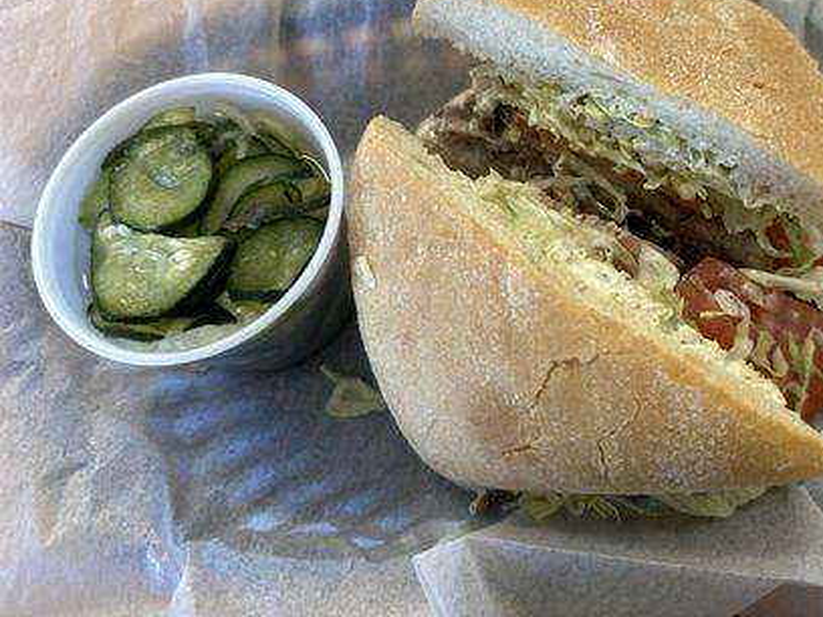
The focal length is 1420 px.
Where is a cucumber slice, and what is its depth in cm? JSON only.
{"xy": [152, 271], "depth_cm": 33.7}
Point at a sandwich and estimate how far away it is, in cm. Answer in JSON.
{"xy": [616, 244], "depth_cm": 33.2}
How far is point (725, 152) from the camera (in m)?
0.324
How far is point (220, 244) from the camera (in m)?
0.343
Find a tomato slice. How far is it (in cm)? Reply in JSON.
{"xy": [773, 323], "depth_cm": 33.9}
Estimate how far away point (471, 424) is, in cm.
31.3
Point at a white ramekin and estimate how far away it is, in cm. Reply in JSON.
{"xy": [243, 343], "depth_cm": 33.7}
